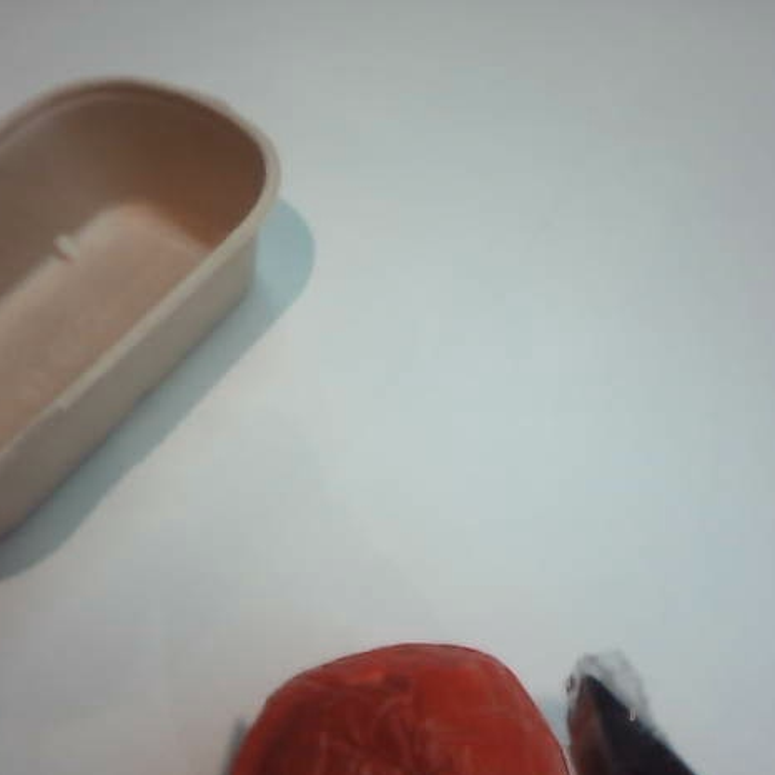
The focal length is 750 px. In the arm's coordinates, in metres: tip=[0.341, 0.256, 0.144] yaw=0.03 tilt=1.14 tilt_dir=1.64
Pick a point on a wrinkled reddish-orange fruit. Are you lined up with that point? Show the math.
Wrinkled reddish-orange fruit: pixel (414, 719)
Where the gripper would land if lowered vertically: (327, 754)
Gap right in the image ≈ 0.015 m
Gap up in the image ≈ 0.007 m
Image right, in the arm's axes = (cos(yaw), sin(yaw)) = (cos(0.03), sin(0.03)) = (1.000, 0.030)
Image up, in the arm's axes = (-sin(yaw), cos(yaw)) = (-0.030, 1.000)
Move = gap right × image right + gap up × image up = 0.015 × (1.000, 0.030) + 0.007 × (-0.030, 1.000) = (0.015, 0.007) m
Goal = tip + move = (0.341, 0.256) + (0.015, 0.007) = (0.356, 0.263) m
Distance to move = √(0.015² + 0.007²) = 0.017 m
Lined up (within 0.02 m)? 0.017 < 0.02, so yes
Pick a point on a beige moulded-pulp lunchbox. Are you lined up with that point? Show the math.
Beige moulded-pulp lunchbox: pixel (4, 315)
Where the gripper would land if lowered vertically: (327, 754)
Gap right in the image ≈ -0.141 m
Gap up in the image ≈ 0.164 m
Image right, in the arm's axes = (cos(yaw), sin(yaw)) = (cos(0.03), sin(0.03)) = (1.000, 0.030)
Image up, in the arm's axes = (-sin(yaw), cos(yaw)) = (-0.030, 1.000)
Move = gap right × image right + gap up × image up = -0.141 × (1.000, 0.030) + 0.164 × (-0.030, 1.000) = (-0.146, 0.160) m
Goal = tip + move = (0.341, 0.256) + (-0.146, 0.160) = (0.195, 0.416) m
Distance to move = √((-0.146)² + 0.160²) = 0.217 m
Lined up (within 0.02 m)? 0.217 ≥ 0.02, so no
